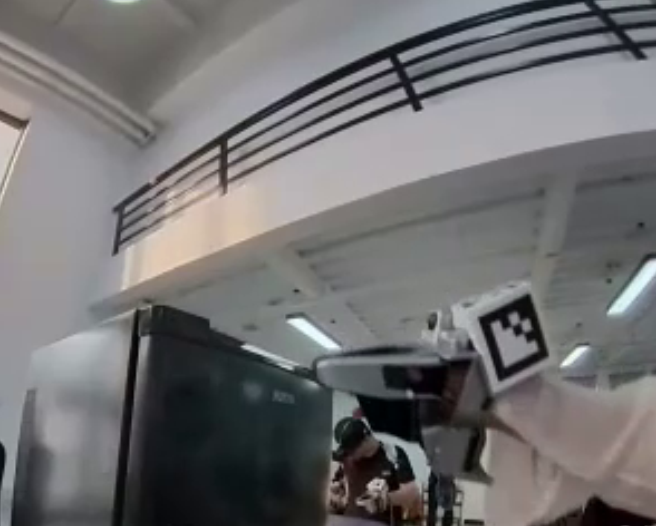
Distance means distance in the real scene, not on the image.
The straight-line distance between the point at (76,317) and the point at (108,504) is three hundred thirty-four centimetres.
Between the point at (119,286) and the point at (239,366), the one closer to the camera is the point at (239,366).
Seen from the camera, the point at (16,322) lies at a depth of two hundred ten centimetres.
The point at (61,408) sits thirty centimetres from the camera.
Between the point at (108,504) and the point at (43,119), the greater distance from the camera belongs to the point at (43,119).
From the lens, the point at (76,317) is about two hundred sixty-eight centimetres away.
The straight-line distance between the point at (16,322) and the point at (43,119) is two hundred fifty-three centimetres.
